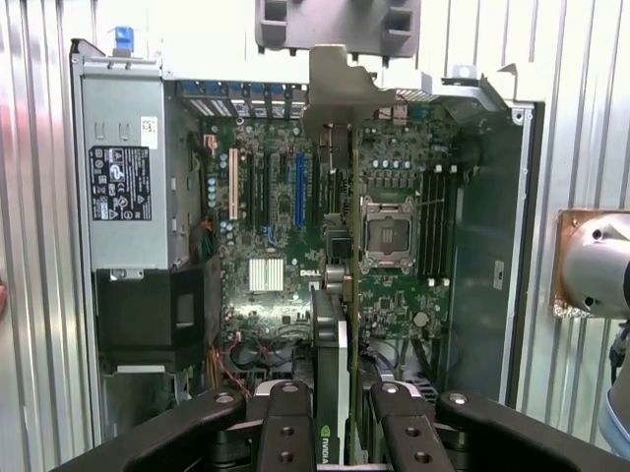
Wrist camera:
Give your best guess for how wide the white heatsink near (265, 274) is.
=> ~4.3 cm
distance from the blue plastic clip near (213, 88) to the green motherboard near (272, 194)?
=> ~16.1 cm
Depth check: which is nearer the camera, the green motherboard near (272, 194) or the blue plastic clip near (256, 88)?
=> the blue plastic clip
